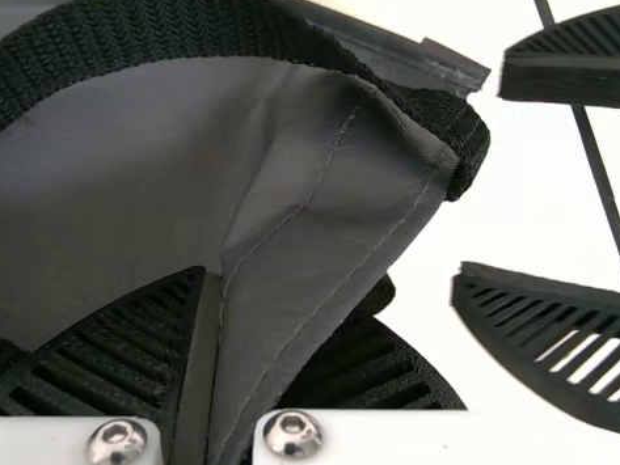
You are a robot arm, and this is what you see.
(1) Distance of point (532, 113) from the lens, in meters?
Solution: 0.486m
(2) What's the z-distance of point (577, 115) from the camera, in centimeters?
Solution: 50.7cm
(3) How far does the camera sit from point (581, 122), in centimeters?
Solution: 50.8cm
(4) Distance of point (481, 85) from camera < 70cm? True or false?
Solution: True
